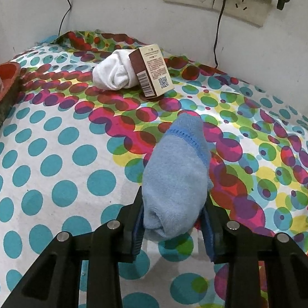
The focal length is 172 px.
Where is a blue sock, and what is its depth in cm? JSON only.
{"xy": [178, 171], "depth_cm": 8.1}
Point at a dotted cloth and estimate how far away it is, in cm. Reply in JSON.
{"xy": [43, 171], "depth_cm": 12.2}
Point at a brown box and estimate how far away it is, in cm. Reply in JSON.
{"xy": [152, 71], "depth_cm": 17.5}
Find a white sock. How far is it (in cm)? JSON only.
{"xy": [114, 72], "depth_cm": 18.6}
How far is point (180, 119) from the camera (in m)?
0.10
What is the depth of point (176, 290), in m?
0.08
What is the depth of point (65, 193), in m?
0.12
